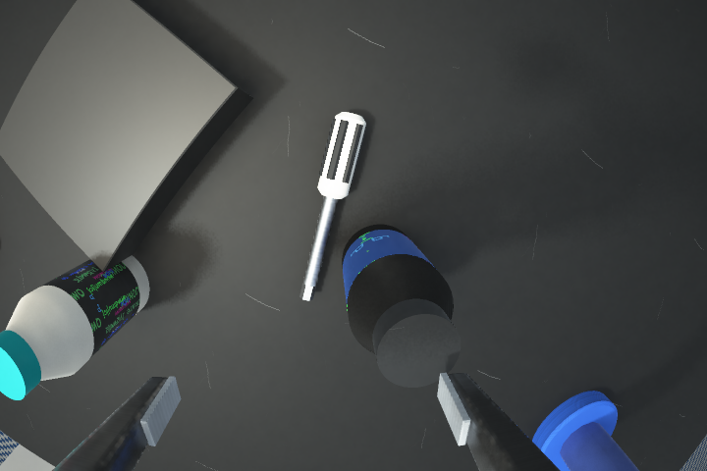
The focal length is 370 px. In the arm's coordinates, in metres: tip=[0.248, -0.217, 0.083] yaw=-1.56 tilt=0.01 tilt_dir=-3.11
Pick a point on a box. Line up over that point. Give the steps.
Box: at (114, 124)
Spot straight below the gripper: (314, 283)
Offset right in the picture ~ -0.101 m
Offset up in the picture ~ 0.098 m
Picture right, in the arm's axes = (cos(yaw), sin(yaw)) = (cos(-1.56), sin(-1.56)) = (0.011, -1.000)
Picture up, in the arm's axes = (-sin(yaw), cos(yaw)) = (1.000, 0.011)
Move = offset right * picture right + offset up * picture up = -0.101 * (0.011, -1.000) + 0.098 * (1.000, 0.011) = (0.097, 0.102) m
Goal = tip + move = (0.248, -0.217) + (0.097, 0.102) = (0.345, -0.115) m
Distance to move = sqrt(0.097**2 + 0.102**2) = 0.141 m
Lined up already (within 0.02 m)? 0.141 >= 0.02, so no
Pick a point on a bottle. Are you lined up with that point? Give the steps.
Bottle: at (399, 306)
Spot straight below the gripper: (314, 283)
Offset right in the picture ~ 0.034 m
Offset up in the picture ~ 0.022 m (measured in the arm's xy plane; from this camera angle, the point appears below the landing spot)
Picture right, in the arm's axes = (cos(yaw), sin(yaw)) = (cos(-1.56), sin(-1.56)) = (0.011, -1.000)
Picture up, in the arm's axes = (-sin(yaw), cos(yaw)) = (1.000, 0.011)
Move = offset right * picture right + offset up * picture up = 0.034 * (0.011, -1.000) + 0.022 * (1.000, 0.011) = (0.022, -0.034) m
Goal = tip + move = (0.248, -0.217) + (0.022, -0.034) = (0.270, -0.251) m
Distance to move = sqrt(0.022**2 + (-0.034)**2) = 0.040 m
Lined up (within 0.02 m)? 0.040 >= 0.02, so no
